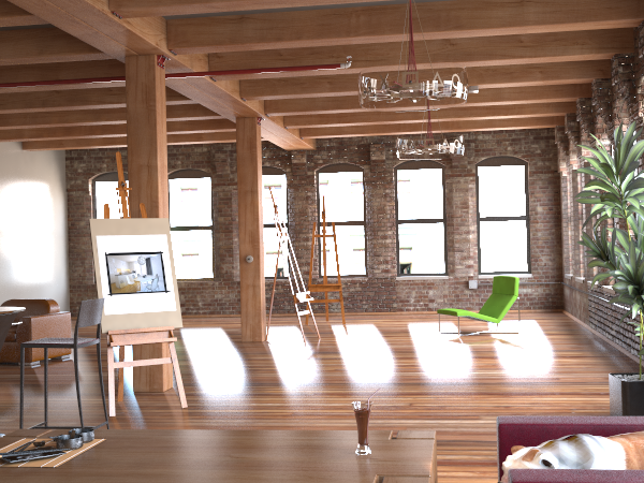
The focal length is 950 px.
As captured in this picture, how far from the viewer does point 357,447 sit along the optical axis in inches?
133

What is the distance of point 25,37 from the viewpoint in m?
8.82

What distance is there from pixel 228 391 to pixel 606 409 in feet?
10.8

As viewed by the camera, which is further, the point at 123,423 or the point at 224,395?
the point at 224,395

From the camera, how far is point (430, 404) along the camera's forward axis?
7.65 meters

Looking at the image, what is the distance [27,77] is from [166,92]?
6.07ft

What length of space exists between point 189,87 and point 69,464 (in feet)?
24.9

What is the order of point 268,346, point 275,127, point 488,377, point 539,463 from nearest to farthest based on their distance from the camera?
point 539,463
point 488,377
point 268,346
point 275,127

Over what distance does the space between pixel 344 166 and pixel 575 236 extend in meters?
4.67

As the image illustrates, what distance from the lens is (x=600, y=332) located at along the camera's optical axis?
1259 centimetres

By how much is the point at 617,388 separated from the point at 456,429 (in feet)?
3.85

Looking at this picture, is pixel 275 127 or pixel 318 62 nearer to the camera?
pixel 318 62

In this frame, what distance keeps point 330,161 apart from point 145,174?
9.25 m

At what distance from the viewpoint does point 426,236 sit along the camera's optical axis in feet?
57.9

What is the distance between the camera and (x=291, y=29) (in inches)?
333

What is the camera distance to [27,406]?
802 centimetres

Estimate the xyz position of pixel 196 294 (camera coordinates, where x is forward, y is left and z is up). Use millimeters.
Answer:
(18096, 2386, -1013)

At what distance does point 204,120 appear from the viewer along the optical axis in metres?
14.6

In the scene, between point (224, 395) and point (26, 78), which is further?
point (26, 78)

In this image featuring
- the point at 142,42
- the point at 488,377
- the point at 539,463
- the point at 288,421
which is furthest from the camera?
the point at 488,377

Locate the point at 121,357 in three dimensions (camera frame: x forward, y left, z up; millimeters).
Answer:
(8090, 1709, -994)

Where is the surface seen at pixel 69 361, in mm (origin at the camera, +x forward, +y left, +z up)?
(11291, 3015, -1427)

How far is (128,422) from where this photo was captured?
715cm
